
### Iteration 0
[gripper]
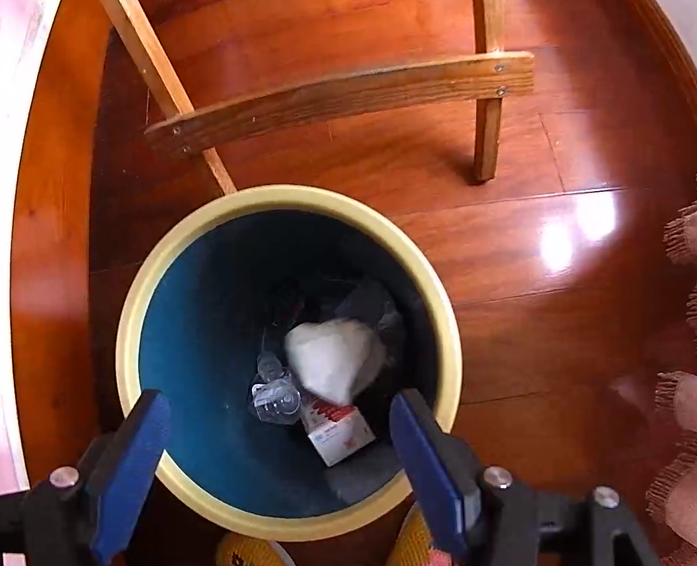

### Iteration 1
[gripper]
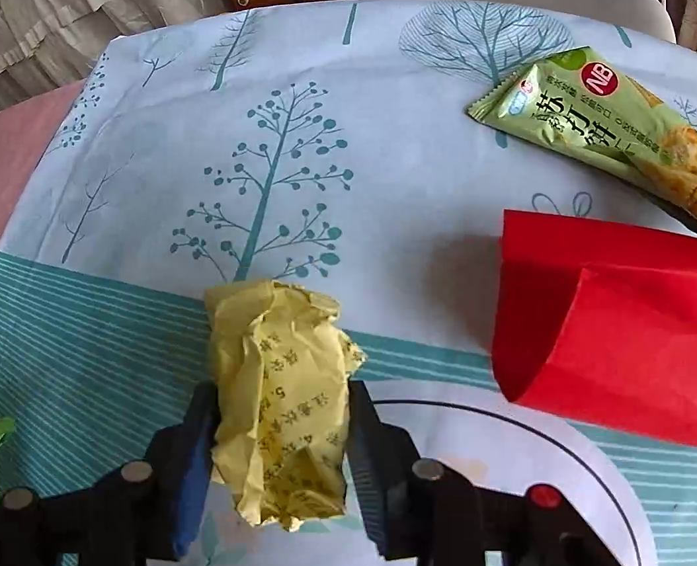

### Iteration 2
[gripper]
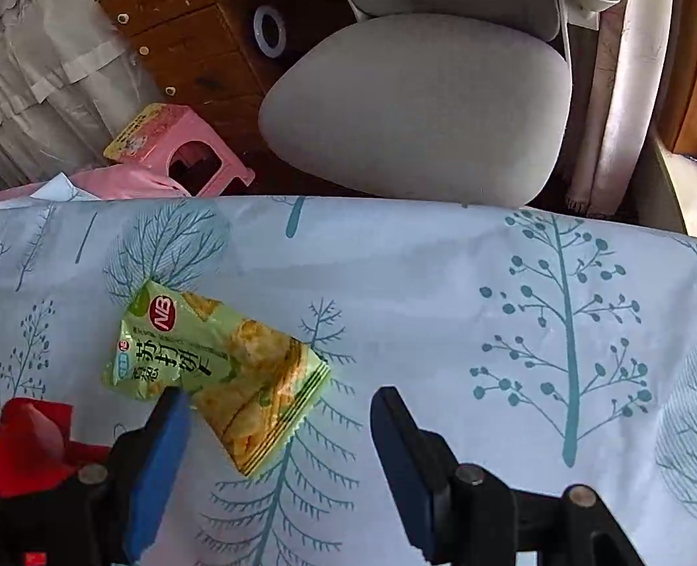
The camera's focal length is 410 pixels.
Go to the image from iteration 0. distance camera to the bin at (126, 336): 10 inches
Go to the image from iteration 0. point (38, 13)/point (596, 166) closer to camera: point (38, 13)
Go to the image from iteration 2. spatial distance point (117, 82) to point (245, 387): 50 inches
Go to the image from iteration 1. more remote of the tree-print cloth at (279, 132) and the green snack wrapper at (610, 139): the tree-print cloth
